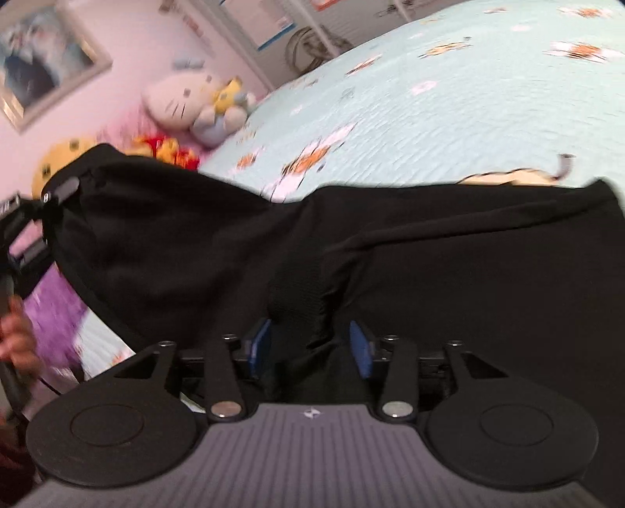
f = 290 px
1. Between the spot at column 141, row 424 and the spot at column 477, row 159, what's the distance?
A: 11.1 inches B: 15.8 inches
A
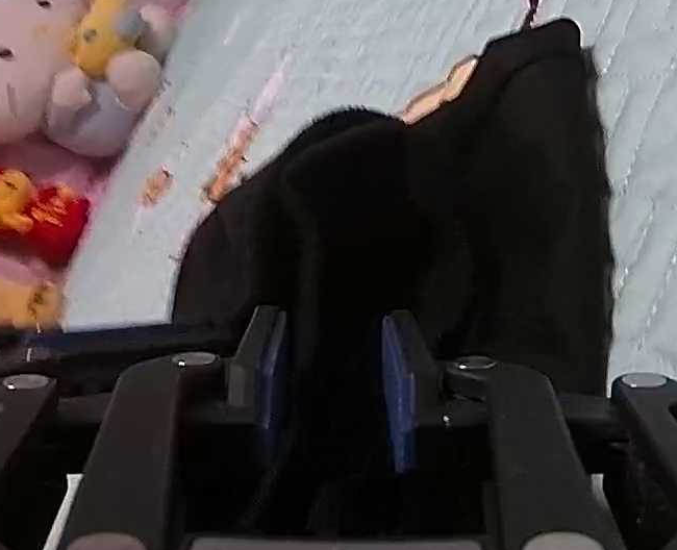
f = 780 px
2. Between the spot at column 486, row 22 and the spot at column 513, row 229, what's the distance?
A: 3.4 inches B: 5.3 inches
B
